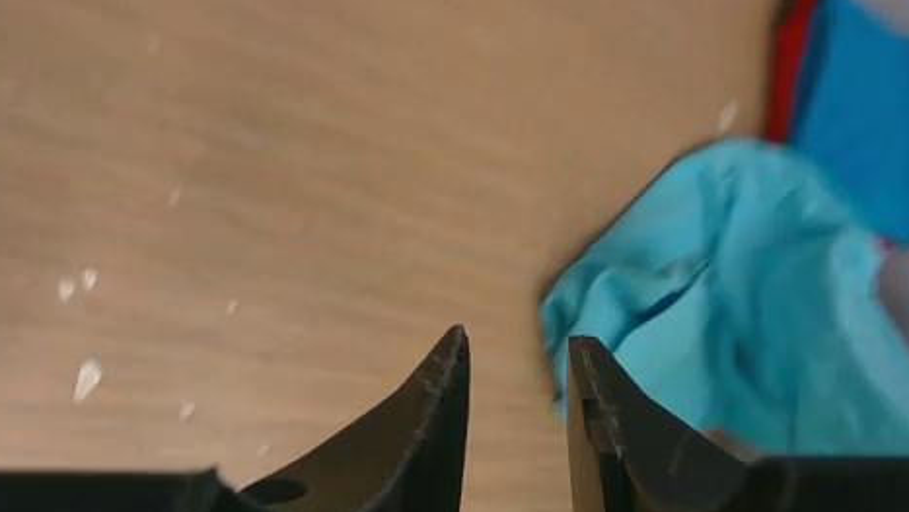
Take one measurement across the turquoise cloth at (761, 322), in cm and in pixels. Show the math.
Actual size ≈ 24.8 cm
Edges: (758, 446), (767, 144)
Size in pixels = √((767 − 758)² + (446 − 144)²) = 302 px
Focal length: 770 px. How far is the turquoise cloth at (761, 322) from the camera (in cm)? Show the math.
Distance from the camera = focal length × actual size / size in pixels = 770 × 24.8 / 302 = 63.2 cm
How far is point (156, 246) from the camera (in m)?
0.346
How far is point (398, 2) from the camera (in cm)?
42.8
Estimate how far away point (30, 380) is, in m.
0.314
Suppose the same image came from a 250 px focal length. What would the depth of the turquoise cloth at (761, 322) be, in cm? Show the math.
Distance from the camera = focal length × actual size / size in pixels = 250 × 24.8 / 302 = 20.5 cm
